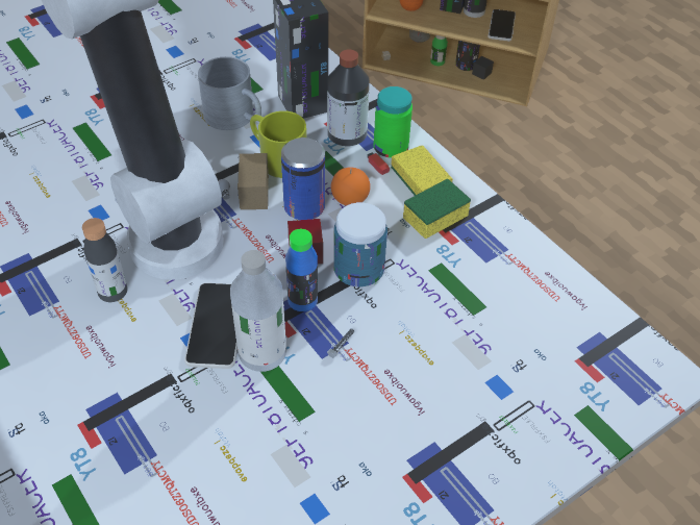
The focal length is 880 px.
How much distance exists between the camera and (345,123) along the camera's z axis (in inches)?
57.38

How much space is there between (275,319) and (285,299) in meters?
0.157

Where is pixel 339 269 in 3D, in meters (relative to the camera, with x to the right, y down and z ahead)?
(-0.016, 0.010, 1.284)

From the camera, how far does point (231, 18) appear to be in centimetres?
173.1

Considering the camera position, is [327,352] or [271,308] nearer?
[271,308]

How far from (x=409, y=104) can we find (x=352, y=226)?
0.284m

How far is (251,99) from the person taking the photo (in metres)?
1.513

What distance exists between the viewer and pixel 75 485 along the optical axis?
108.5cm

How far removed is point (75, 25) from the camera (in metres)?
1.033

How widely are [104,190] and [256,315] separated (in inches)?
18.22

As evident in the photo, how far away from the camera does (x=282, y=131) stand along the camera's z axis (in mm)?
1465

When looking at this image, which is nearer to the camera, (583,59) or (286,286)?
(286,286)

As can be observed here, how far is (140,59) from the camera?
1105 millimetres

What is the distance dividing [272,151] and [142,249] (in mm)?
267

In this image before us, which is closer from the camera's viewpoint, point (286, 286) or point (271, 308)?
point (271, 308)

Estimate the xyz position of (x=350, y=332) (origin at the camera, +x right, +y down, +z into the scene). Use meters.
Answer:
(0.001, 0.099, 1.234)

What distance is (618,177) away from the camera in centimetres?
244.1
